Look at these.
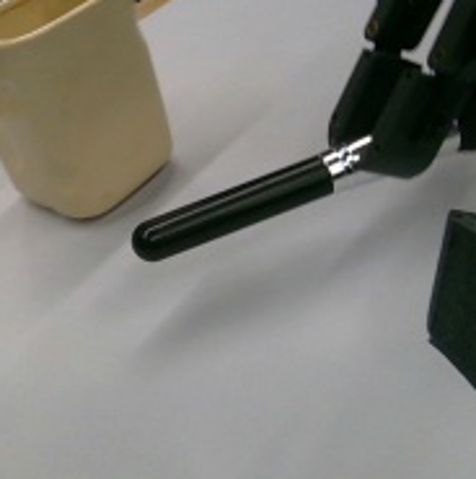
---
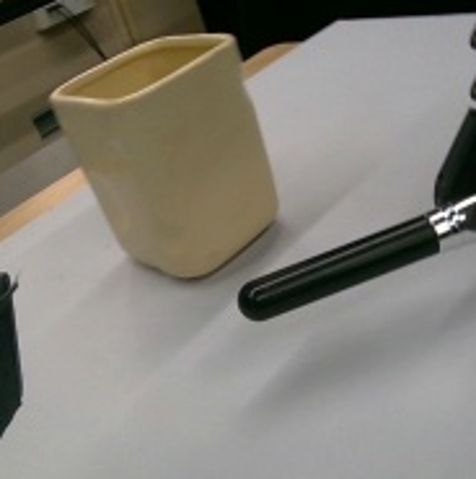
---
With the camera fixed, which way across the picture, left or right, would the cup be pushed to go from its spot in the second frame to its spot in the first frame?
left
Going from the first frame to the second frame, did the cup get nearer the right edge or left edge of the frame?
right edge
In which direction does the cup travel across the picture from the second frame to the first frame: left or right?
left
